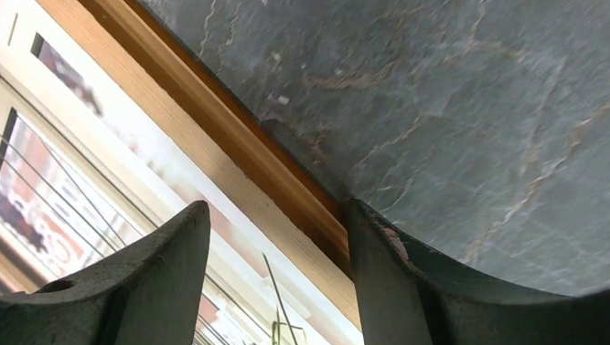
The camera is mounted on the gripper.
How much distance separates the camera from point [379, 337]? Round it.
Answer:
Maybe 11 cm.
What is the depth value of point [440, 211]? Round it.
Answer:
14 cm, roughly.
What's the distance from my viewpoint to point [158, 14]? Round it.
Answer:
Close to 14 cm.
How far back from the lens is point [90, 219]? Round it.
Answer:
It's about 21 cm away.
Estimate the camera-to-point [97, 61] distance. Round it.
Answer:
I'd say 16 cm.
